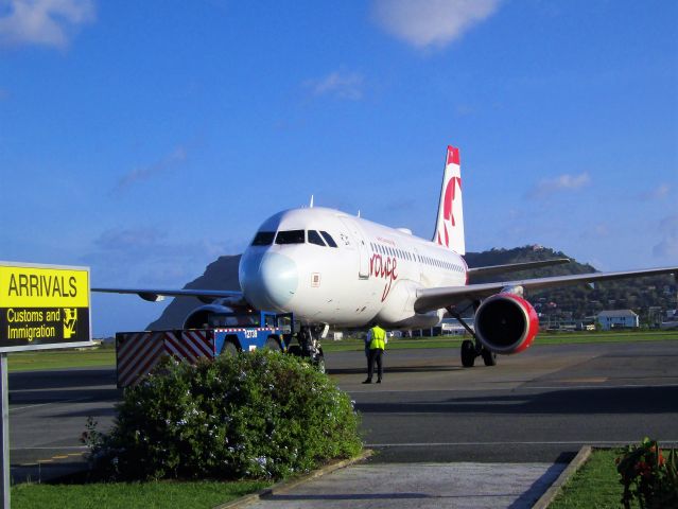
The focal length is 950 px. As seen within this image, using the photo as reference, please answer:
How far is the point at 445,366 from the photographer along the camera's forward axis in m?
28.1

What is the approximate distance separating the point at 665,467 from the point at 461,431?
6.94 m

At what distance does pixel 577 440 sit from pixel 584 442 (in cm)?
20

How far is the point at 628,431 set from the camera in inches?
448

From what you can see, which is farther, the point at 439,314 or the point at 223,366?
the point at 439,314

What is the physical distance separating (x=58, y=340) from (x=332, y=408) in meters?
3.97

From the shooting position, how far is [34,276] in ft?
19.0

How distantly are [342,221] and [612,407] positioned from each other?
972 cm

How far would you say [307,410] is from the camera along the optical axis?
30.0 ft

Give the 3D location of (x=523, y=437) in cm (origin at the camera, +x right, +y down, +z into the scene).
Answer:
(215, 213, 1108)

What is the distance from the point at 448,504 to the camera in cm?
725

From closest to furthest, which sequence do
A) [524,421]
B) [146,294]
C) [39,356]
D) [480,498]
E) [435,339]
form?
[480,498] → [524,421] → [146,294] → [39,356] → [435,339]

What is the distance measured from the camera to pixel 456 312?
2822 cm

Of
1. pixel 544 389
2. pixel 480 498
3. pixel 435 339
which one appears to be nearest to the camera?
pixel 480 498

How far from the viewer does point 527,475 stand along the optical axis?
27.6 ft

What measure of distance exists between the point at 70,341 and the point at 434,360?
27.8m

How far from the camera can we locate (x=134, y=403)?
9.19 meters

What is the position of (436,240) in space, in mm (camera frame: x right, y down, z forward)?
(3726, -547, 36281)

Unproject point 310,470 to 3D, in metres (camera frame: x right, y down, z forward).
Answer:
(-0.27, 2.01, 8.87)

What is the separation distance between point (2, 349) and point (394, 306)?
19.4 metres

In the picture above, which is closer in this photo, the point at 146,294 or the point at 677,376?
the point at 677,376

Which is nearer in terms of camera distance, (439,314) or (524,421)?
(524,421)

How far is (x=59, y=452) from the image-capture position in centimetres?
1127
